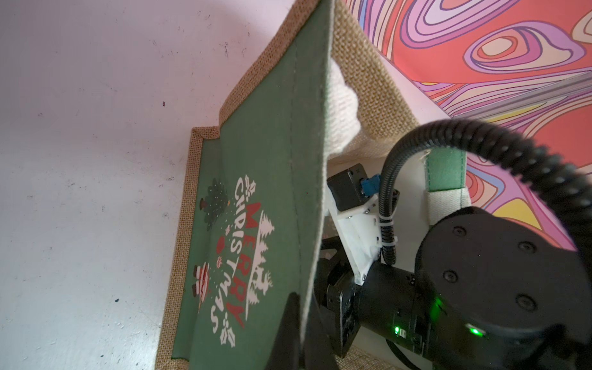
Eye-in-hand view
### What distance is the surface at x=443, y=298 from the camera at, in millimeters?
105 mm.

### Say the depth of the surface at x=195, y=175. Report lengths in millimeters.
268 mm.

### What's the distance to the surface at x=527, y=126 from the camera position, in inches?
25.7 in.

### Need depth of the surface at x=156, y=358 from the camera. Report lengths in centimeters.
22.5 cm.

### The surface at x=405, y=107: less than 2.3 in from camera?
Nope.

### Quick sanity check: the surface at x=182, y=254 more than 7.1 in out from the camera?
Yep.

